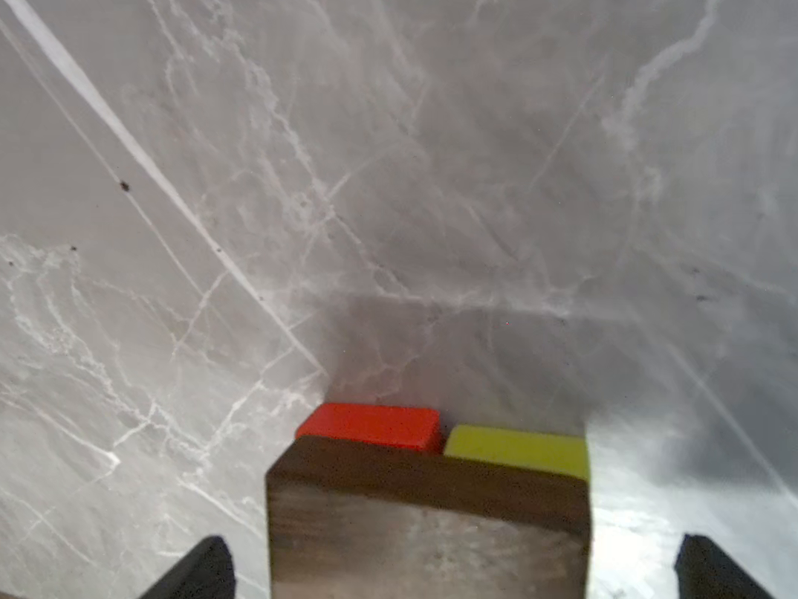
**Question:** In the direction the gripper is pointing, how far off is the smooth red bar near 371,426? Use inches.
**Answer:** Around 0.9 in to go.

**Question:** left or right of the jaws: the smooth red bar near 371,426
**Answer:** Pretty sure it's left.

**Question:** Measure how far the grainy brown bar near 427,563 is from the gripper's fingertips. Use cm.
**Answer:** Around 0.6 cm to the grainy brown bar near 427,563.

